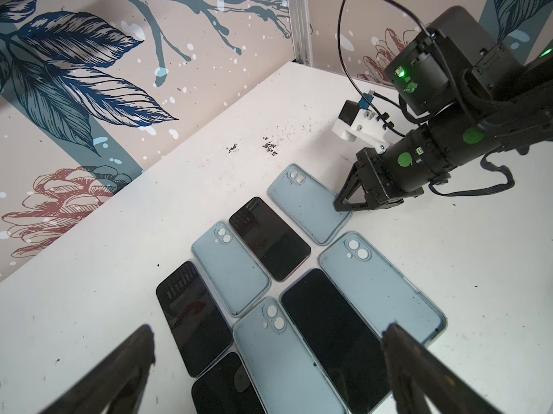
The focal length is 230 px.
Depth ordering question: the spot at pixel column 280, row 69 in front of the spot at pixel column 181, row 293 relative to the camera?
Answer: No
Give me the range from the camera to the spot at pixel column 144, row 374. (in inches) Digits only.
Answer: 3.4
Which is more close to camera, the spot at pixel column 95, row 234 or the spot at pixel column 493, row 140?
Answer: spot at pixel column 493, row 140
Depth-wise, how much farther is the spot at pixel column 239, row 140 than the spot at pixel column 509, row 304? (in inches) Digits only.
Answer: 10.5
